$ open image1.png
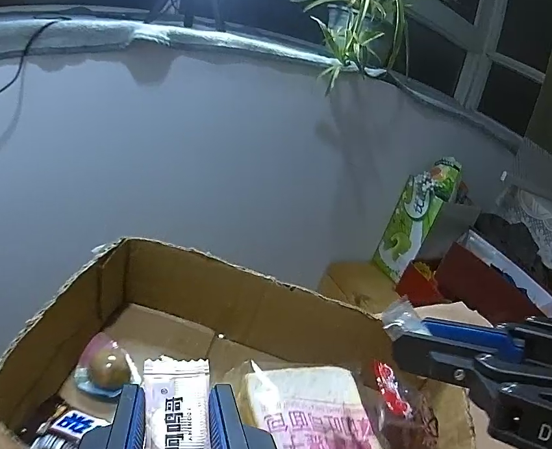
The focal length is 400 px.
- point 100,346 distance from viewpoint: 22 centimeters
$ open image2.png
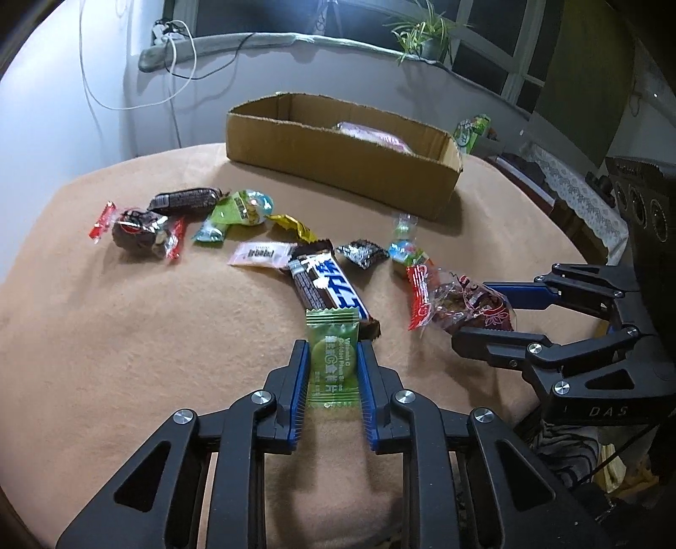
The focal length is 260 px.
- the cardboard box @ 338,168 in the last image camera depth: 24 centimeters
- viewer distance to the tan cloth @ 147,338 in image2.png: 12 centimeters
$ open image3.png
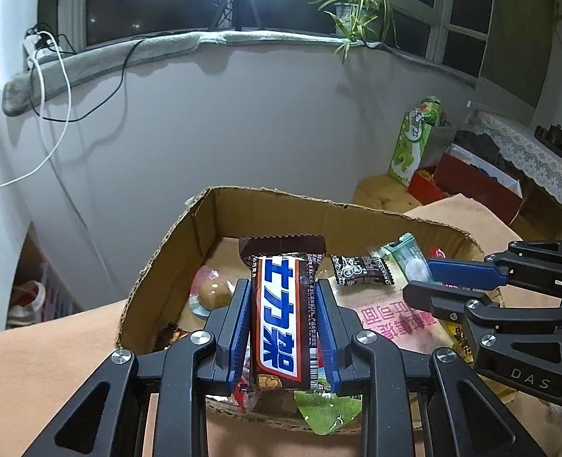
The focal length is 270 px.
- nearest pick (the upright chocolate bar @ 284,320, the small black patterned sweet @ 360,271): the upright chocolate bar
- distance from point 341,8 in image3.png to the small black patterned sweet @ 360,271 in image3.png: 70 centimeters
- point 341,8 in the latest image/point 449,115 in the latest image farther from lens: point 449,115 in the latest image
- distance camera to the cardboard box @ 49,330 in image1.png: 19 centimeters
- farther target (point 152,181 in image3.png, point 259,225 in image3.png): point 152,181 in image3.png
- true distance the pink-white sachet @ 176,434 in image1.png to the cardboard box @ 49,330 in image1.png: 14 centimeters
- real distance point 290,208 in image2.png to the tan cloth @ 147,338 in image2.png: 16 centimeters
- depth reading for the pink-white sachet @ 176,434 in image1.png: 9 centimeters
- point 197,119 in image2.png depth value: 55 centimeters
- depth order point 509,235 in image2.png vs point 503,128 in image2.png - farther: point 503,128 in image2.png
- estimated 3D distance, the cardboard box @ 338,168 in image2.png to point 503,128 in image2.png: 111 centimeters
